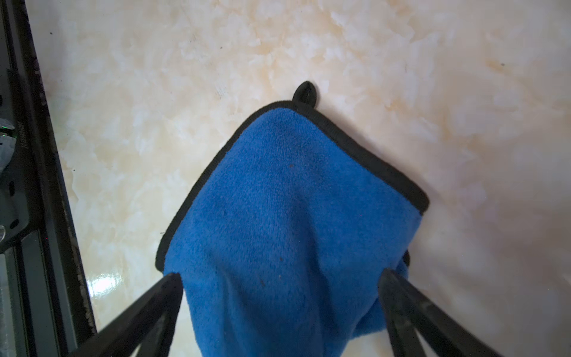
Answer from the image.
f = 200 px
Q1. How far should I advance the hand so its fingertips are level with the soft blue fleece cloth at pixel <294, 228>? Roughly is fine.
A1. 0.03m.

